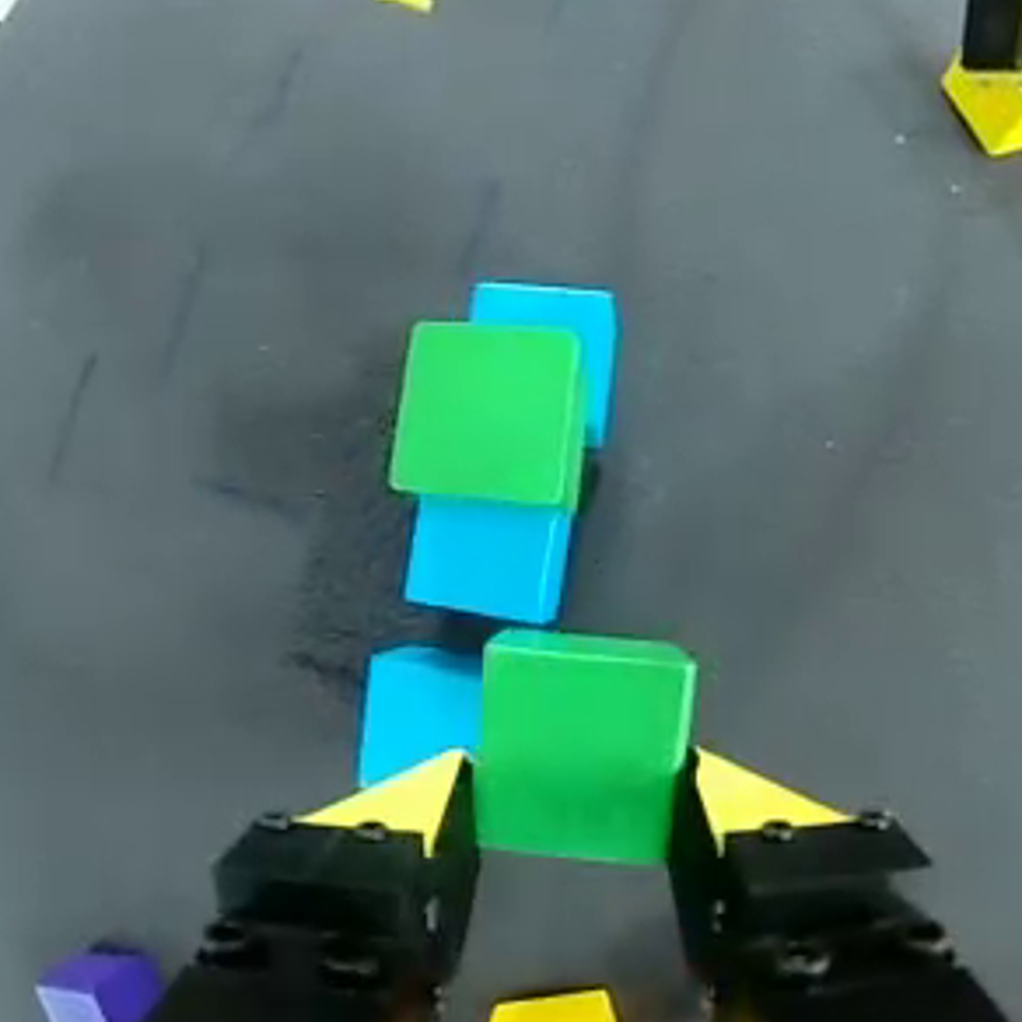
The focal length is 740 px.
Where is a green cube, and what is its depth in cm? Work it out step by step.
Location: (589, 712)
Opposite edges: (479, 737), (685, 757)
Span in pixels = √((685 - 479)² + (757 - 737)²) = 207 px
True span ≈ 3.0 cm
Distance from the camera = focal length · true span / span in pixels = 740 · 3.0 / 207 = 10.7 cm
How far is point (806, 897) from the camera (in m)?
0.067
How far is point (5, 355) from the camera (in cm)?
20.3
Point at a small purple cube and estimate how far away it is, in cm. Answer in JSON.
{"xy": [99, 992], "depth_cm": 14.3}
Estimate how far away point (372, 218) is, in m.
0.197
